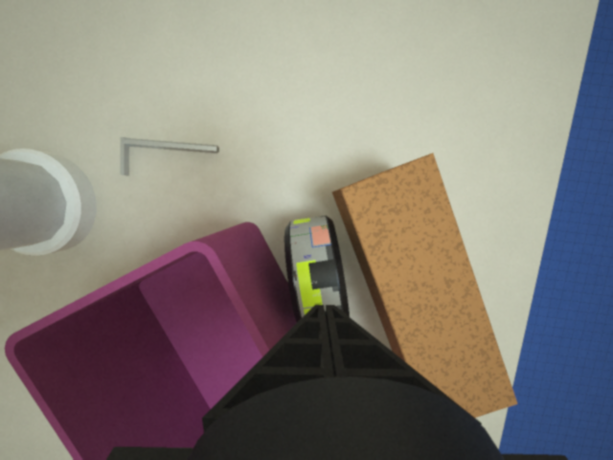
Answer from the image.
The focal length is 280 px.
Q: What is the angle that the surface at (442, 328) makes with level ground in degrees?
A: 0
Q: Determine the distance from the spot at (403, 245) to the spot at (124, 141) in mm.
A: 241
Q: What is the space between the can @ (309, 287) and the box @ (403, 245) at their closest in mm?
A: 10
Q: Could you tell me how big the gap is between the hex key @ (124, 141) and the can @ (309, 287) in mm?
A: 91
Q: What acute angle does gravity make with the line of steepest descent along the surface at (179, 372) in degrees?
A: 0
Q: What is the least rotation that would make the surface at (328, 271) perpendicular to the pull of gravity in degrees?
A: 15
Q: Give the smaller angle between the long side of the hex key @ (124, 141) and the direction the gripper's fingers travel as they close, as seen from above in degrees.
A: 4
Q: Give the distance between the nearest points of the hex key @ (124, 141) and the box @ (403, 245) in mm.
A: 104
